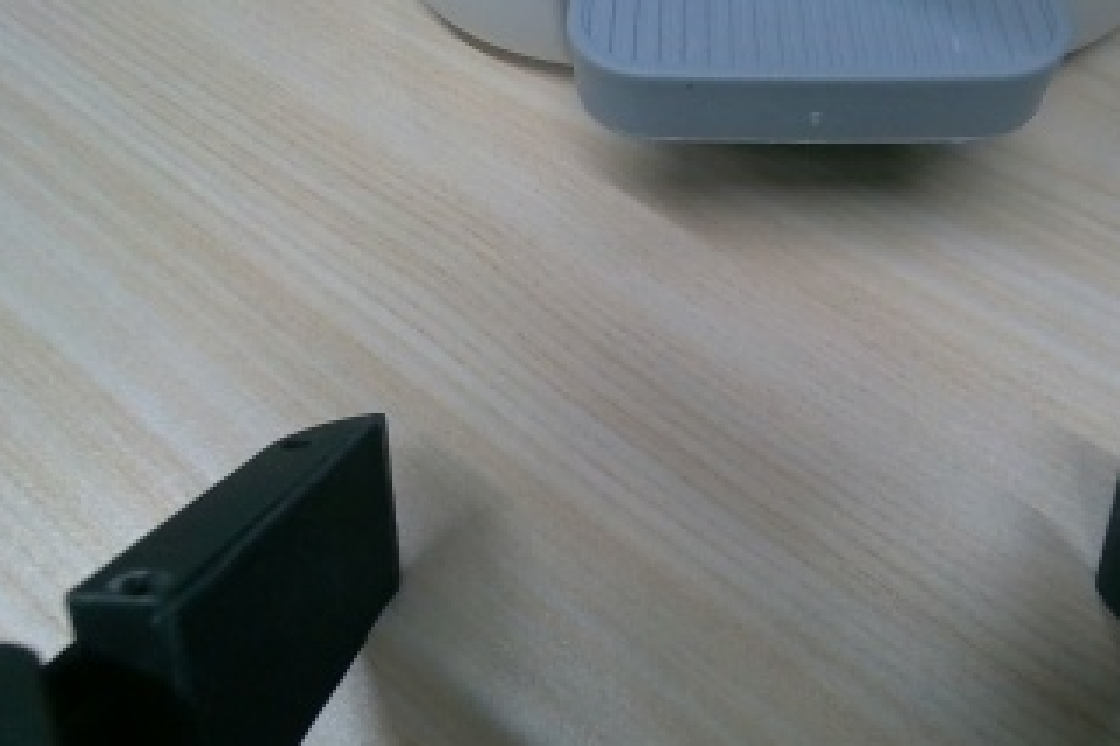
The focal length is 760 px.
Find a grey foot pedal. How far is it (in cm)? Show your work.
Position in the image: (726, 54)
Opposite edges: (575, 56), (1062, 56)
Size in the image = 1062 − 575 = 487 px
Physical size ≈ 6.3 cm
Depth = focal length × physical size ÷ size in the image = 760 × 6.3 ÷ 487 = 9.8 cm
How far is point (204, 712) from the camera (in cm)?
5.2
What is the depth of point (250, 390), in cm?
11.1
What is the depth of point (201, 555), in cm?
5.4
